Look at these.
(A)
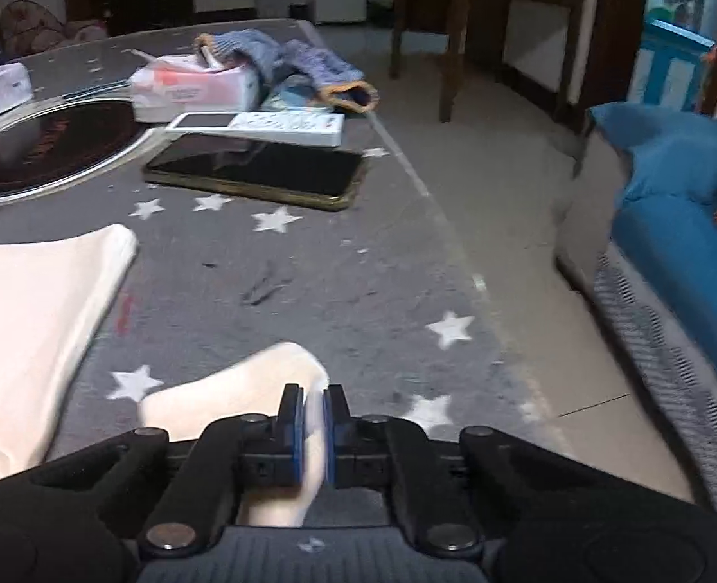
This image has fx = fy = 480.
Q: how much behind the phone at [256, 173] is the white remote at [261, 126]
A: about 5.3 cm
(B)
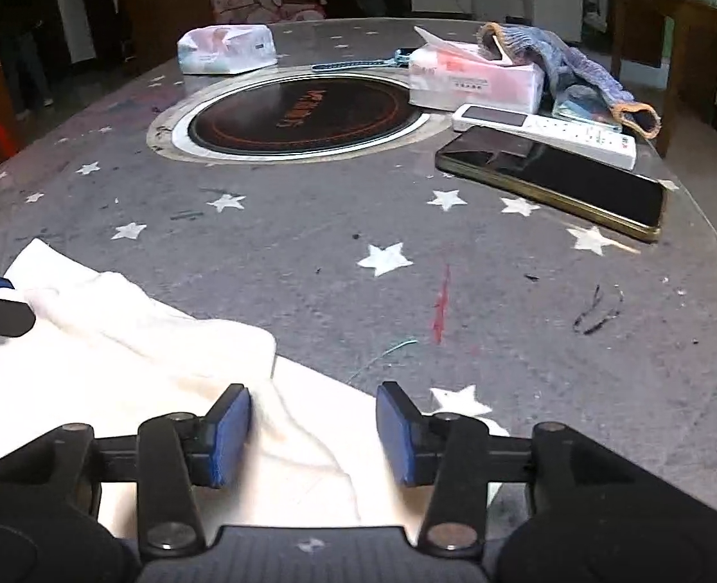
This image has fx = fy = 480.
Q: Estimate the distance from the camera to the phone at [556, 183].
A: about 28.9 cm
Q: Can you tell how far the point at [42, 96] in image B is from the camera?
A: about 314.6 cm
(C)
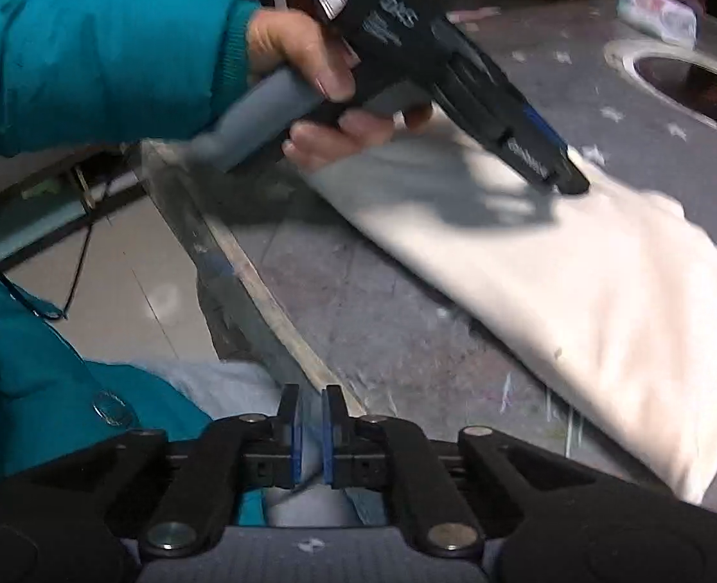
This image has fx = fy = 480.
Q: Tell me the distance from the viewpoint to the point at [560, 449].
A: about 18.1 cm
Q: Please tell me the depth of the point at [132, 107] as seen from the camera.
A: about 21.2 cm
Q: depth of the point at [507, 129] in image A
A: about 222.2 cm
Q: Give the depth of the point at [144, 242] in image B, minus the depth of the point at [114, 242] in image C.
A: -109.1 cm
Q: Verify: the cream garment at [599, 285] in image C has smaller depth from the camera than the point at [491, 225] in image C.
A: yes
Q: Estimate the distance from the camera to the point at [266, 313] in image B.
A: about 22.0 cm
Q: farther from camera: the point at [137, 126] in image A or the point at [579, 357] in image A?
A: the point at [579, 357] in image A
